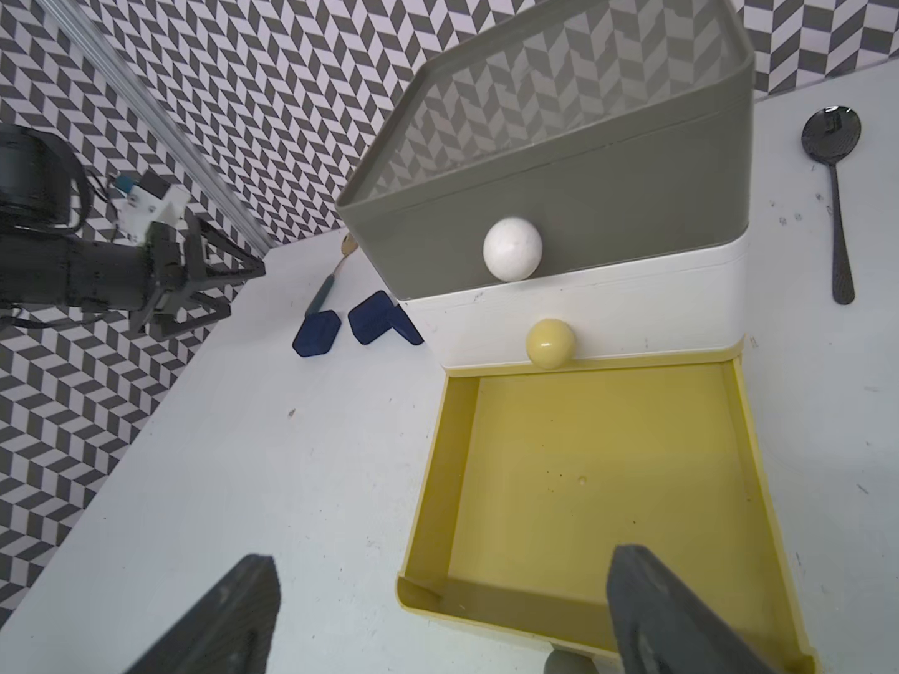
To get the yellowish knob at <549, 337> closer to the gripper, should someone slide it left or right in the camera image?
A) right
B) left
B) left
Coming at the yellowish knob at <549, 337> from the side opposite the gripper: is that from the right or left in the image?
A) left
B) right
B) right
